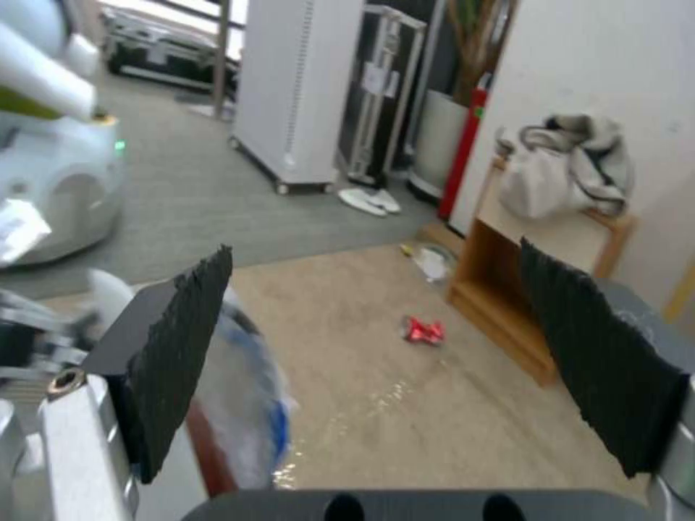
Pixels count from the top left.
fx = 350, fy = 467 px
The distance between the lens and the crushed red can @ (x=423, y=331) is 1.10 m.
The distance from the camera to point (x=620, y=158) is 1.03 m.
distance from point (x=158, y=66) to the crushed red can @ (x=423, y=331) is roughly 2.45 m
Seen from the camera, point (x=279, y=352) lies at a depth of 0.90 m.
